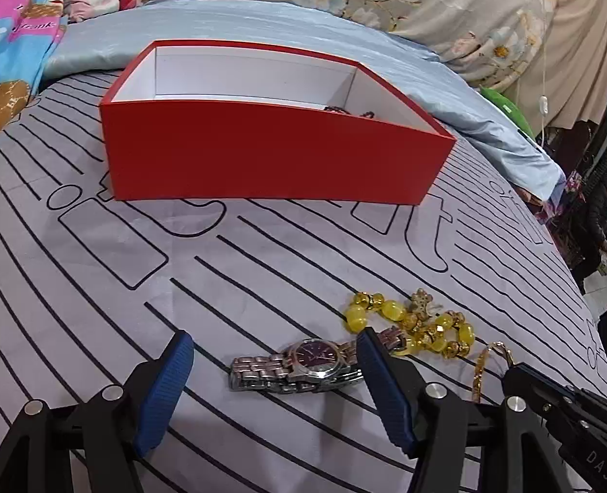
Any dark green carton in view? no
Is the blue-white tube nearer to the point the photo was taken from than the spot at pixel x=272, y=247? I can't find the blue-white tube in this picture.
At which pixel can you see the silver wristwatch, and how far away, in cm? x=296, y=366, 11.6 cm
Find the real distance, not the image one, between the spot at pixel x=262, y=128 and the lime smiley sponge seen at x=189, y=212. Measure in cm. No lime smiley sponge in view, so I can't say.
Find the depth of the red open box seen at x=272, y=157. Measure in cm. Looks like 16.3 cm.
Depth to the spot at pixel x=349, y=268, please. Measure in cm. The camera is 16.9 cm from the spot at pixel x=349, y=268.
